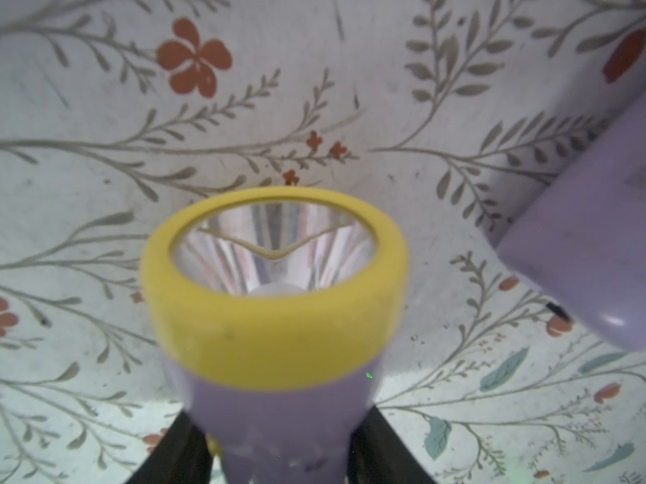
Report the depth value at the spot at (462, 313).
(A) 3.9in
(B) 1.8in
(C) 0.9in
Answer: A
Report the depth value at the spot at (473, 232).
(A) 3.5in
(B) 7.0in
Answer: A
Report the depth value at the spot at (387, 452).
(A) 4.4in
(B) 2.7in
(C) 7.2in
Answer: B
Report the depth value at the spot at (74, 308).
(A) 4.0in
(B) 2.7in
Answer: B
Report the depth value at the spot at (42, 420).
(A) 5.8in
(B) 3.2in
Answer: B
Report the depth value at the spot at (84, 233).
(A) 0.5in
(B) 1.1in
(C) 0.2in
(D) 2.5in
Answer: D
